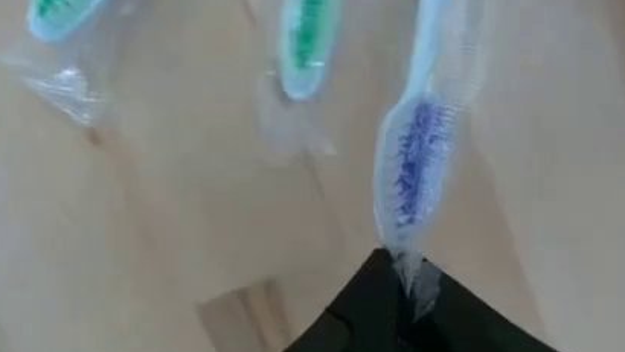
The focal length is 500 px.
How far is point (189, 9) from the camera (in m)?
0.124
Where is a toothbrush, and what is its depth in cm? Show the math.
Pixel: (310, 8)
Edges: (284, 0), (339, 7)
Span in pixels = √((339 - 284)² + (7 - 0)²) = 55 px
Actual span ≈ 1.4 cm
Depth = focal length × actual span / span in pixels = 500 × 1.4 / 55 = 12.7 cm
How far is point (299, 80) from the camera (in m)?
0.122
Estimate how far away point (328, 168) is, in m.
0.131
